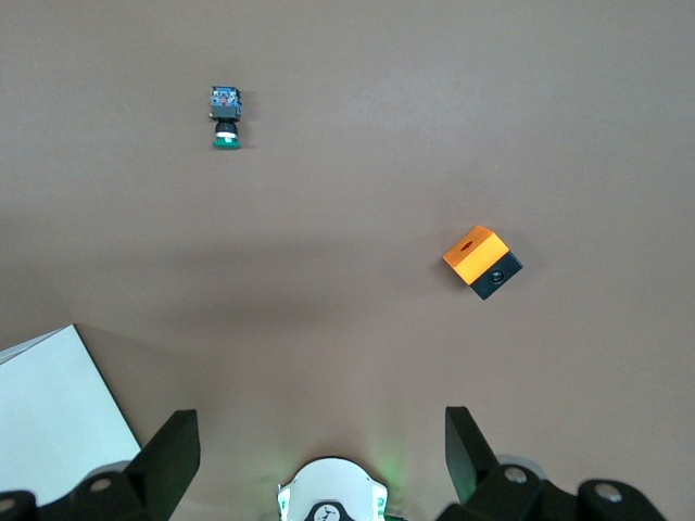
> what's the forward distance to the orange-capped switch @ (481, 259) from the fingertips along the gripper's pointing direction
15.8 inches.
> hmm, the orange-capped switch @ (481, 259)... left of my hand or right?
Right.
